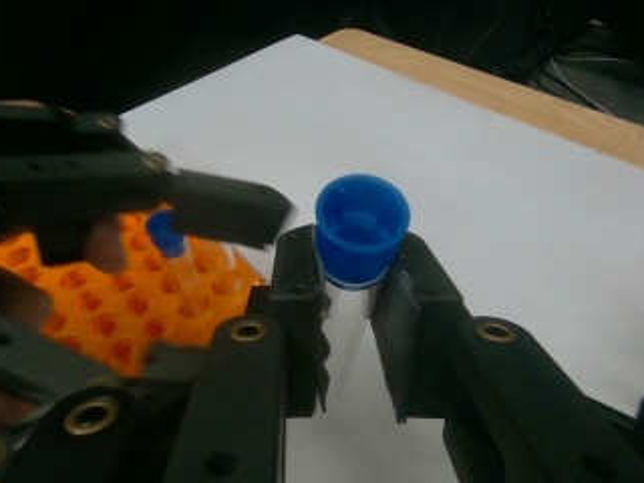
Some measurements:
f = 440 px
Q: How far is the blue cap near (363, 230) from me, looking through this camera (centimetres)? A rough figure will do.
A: 9 centimetres
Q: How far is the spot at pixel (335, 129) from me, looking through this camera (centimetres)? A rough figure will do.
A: 43 centimetres
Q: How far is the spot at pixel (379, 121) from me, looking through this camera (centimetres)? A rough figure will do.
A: 44 centimetres
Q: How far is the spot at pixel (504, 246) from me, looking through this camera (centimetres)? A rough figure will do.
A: 32 centimetres
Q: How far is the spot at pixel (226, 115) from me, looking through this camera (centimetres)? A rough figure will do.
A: 46 centimetres
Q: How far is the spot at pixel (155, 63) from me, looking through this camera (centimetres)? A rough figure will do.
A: 87 centimetres
